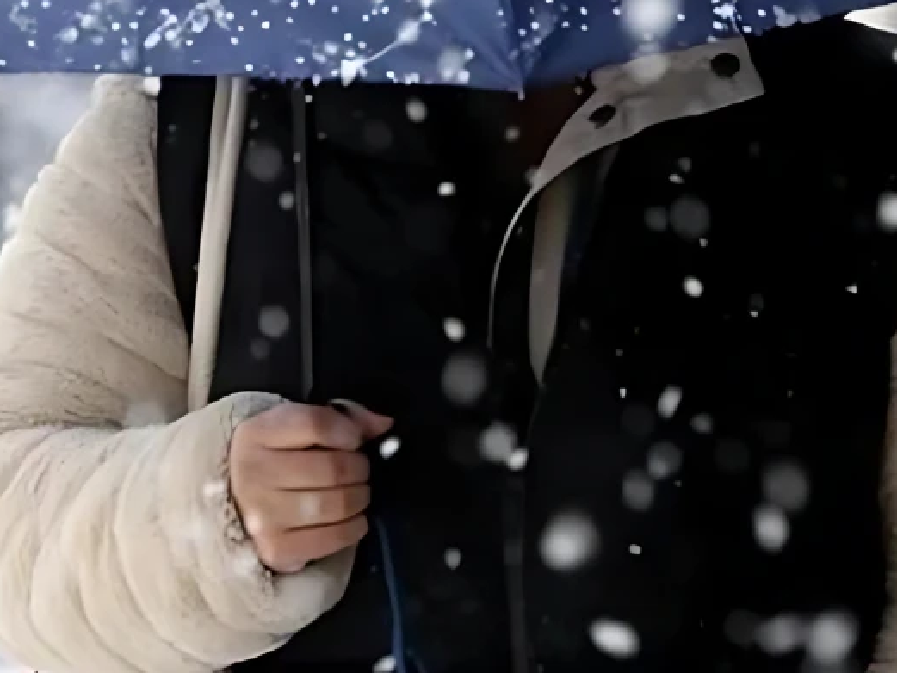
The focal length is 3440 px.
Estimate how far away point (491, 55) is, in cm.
157.1
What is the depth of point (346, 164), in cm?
194.5
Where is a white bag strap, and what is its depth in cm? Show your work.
Pixel: (217, 231)
Opposite edges: (195, 408), (235, 78)
Size in the image = √((235 - 195)² + (408 - 78)²) = 332 px
Actual size ≈ 19.2 cm
Distance = focal length × actual size / size in the image = 3440 × 19.2 / 332 = 198.9 cm
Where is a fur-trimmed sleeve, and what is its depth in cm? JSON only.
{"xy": [93, 448], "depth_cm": 197.5}
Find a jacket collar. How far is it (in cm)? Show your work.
Pixel: (653, 98)
Opposite edges: (536, 172), (749, 55)
Size in the image = √((749 - 536)² + (172 - 55)²) = 243 px
Actual size ≈ 13.4 cm
Distance = focal length × actual size / size in the image = 3440 × 13.4 / 243 = 189.7 cm
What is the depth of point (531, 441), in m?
1.912
